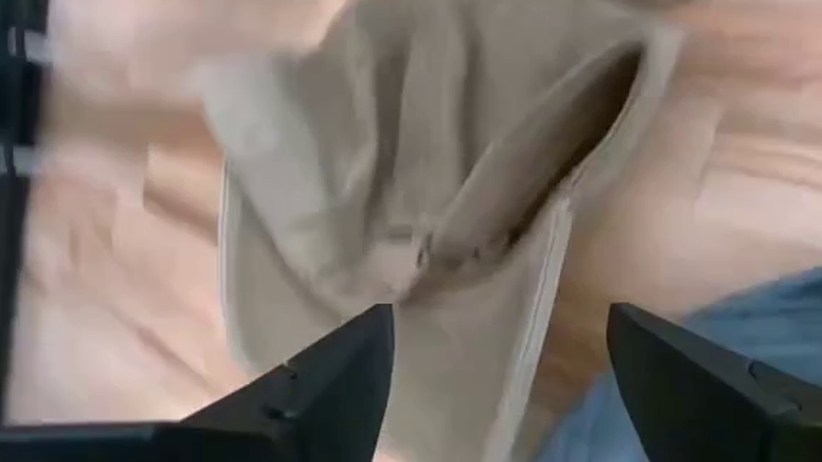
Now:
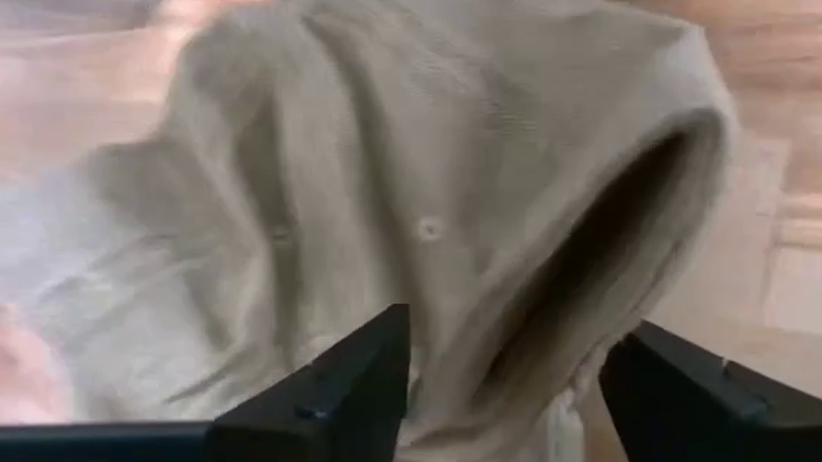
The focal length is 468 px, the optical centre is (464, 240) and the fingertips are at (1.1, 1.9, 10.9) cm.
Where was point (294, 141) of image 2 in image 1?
[415, 71]
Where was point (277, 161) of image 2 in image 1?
[400, 86]
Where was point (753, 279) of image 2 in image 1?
[692, 186]
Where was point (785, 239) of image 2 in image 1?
[715, 163]
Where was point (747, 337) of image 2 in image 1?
[684, 220]
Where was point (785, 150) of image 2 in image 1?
[720, 109]
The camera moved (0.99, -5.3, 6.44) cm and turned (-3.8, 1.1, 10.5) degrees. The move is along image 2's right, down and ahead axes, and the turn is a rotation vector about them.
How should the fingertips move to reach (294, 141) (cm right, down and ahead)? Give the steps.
Same point in image 1: (415, 71)
Lens distortion: small
Without the rotation = (415, 71) rotated by (3.8, -1.1, -10.5) degrees = (371, 48)
Disparity in y = 48 − 141 = -93 px
Pixels from centre = 48 − 240 = -192 px
Depth = (focal length × move down − pixels from centre × move ahead) ÷ disparity = (468 × (-5.3) − (-192) × 6.44) ÷ (-93) = (-2480.4 − (-1236.48)) ÷ (-93) = -1243.92 ÷ (-93) = 13.4 cm
Right of the camera = (x − centre x) × depth ÷ focal length = (294 − 464) × 13.4 ÷ 468 = -4.9 cm
Down from the camera = (y − centre y) × depth ÷ focal length = (141 − 240) × 13.4 ÷ 468 = -2.8 cm
Offset = (right, down, depth) − fingertips = (-4.9, -2.8, 13.4) − (1.1, 1.9, 10.9) = (-6.0, -4.7, 2.5) cm
Would the fingertips close on that exact spot? no
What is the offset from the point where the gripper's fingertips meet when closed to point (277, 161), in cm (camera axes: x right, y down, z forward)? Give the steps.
Same point in image 1: (400, 86)
Lens distortion: small
Without the rotation = (400, 86) rotated by (3.8, -1.1, -10.5) degrees = (359, 66)
Disparity in y = 66 − 161 = -95 px
Pixels from centre = 66 − 240 = -174 px
Depth = (focal length × move down − pixels from centre × move ahead) ÷ disparity = (468 × (-5.3) − (-174) × 6.44) ÷ (-95) = (-2480.4 − (-1120.56)) ÷ (-95) = -1359.84 ÷ (-95) = 14.3 cm
Right of the camera = (x − centre x) × depth ÷ focal length = (277 − 464) × 14.3 ÷ 468 = -5.7 cm
Down from the camera = (y − centre y) × depth ÷ focal length = (161 − 240) × 14.3 ÷ 468 = -2.4 cm
Offset = (right, down, depth) − fingertips = (-5.7, -2.4, 14.3) − (1.1, 1.9, 10.9) = (-6.8, -4.3, 3.4) cm
Would the fingertips close on that exact spot? no
